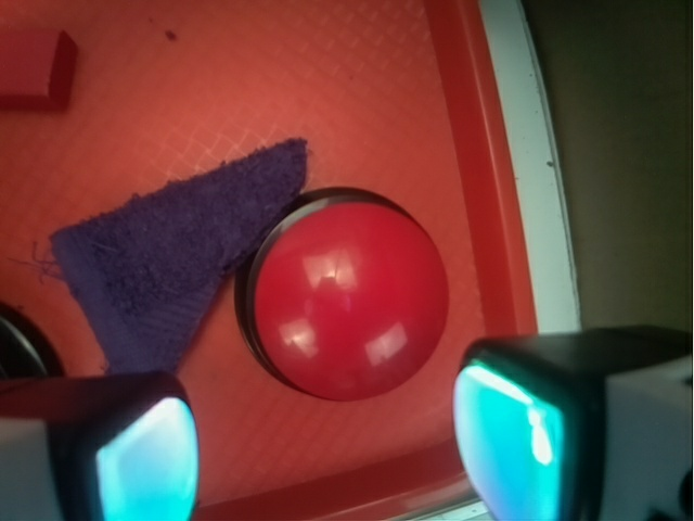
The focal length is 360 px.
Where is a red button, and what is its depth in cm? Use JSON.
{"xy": [352, 309], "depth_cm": 12.5}
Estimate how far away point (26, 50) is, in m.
0.122
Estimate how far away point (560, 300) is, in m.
0.184
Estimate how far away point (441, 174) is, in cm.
16.6
